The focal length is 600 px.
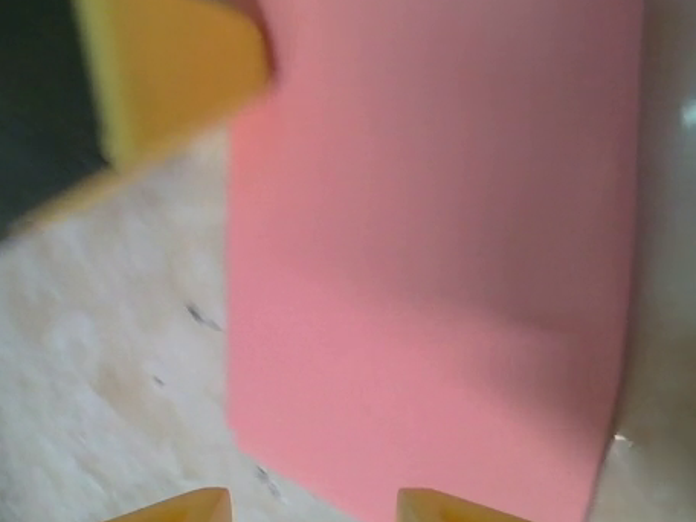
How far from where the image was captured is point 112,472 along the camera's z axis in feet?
0.79

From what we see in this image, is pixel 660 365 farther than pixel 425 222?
No

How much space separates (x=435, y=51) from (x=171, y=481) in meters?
0.17

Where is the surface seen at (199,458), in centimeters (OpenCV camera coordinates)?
(-4.9, 6.5, 19.1)

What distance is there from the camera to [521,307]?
0.11 meters

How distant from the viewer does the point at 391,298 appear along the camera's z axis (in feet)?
0.41

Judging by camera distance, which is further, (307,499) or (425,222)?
(307,499)

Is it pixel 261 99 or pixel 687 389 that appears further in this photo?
pixel 261 99

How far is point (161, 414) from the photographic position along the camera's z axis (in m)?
0.20

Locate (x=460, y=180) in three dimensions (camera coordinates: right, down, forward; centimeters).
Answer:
(1.9, -1.4, 10.7)

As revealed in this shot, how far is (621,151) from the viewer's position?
90 mm

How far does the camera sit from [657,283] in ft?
0.30

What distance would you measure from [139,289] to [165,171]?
4.5cm

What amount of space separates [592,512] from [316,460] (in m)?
0.07

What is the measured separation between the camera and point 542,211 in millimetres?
99

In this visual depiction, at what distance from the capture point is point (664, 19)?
8.3 cm

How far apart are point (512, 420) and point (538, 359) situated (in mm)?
14

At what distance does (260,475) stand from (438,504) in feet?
0.33

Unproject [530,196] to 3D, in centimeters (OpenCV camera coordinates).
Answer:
(2.9, -1.0, 10.0)

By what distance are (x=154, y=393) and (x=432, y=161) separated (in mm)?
136

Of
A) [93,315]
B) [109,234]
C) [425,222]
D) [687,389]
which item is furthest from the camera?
[93,315]

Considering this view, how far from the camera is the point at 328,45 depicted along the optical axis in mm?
118

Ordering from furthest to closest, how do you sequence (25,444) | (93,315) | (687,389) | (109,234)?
(25,444), (93,315), (109,234), (687,389)
